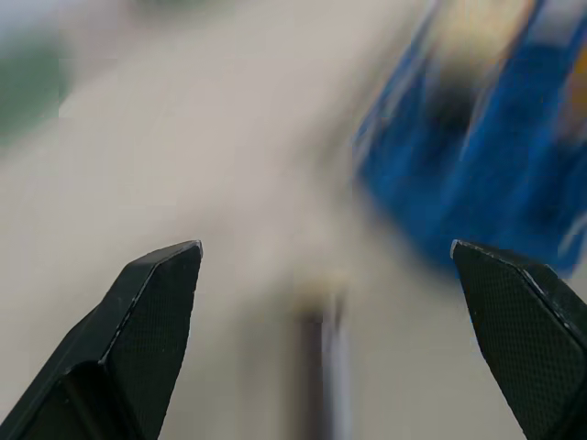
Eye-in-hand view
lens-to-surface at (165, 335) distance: 0.08m.
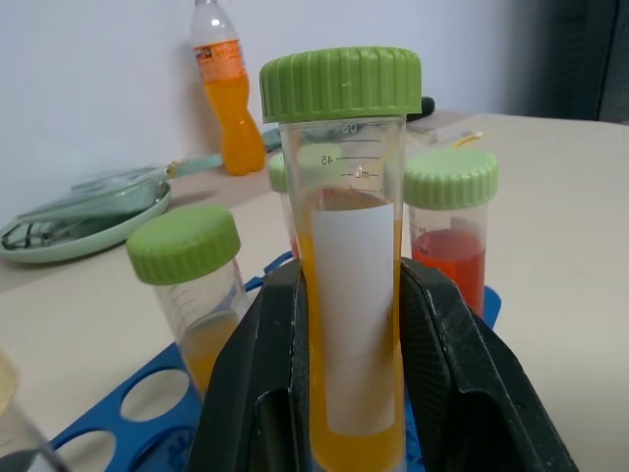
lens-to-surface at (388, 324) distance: 0.09m.
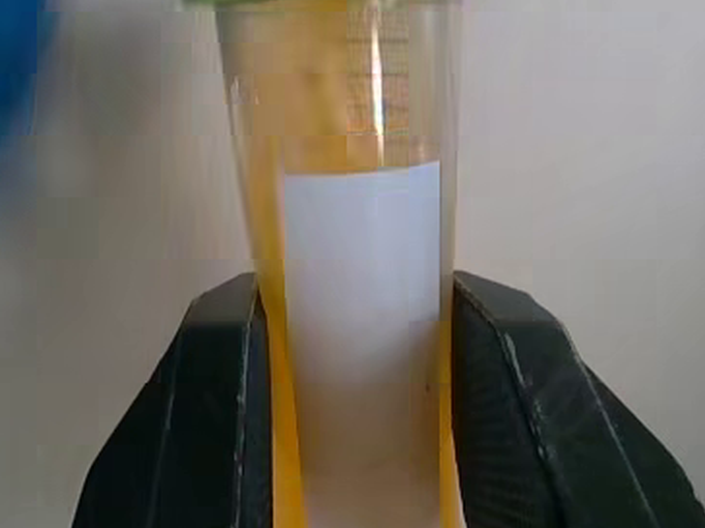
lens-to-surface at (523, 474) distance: 0.07m.
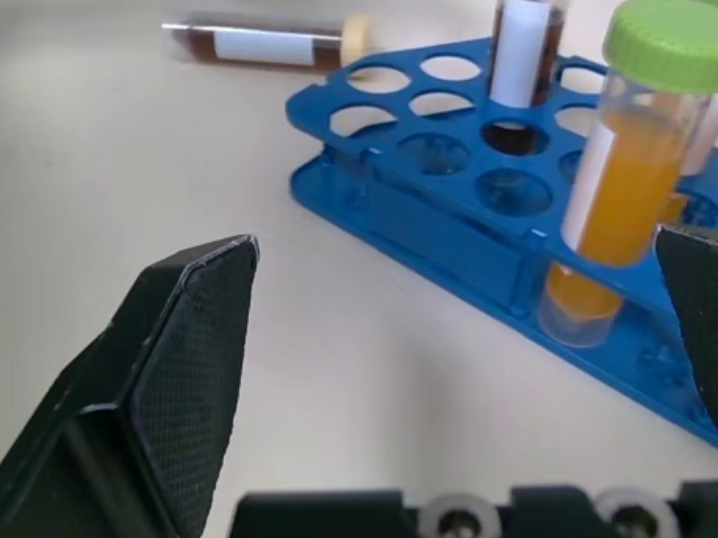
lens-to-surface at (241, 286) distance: 0.10m.
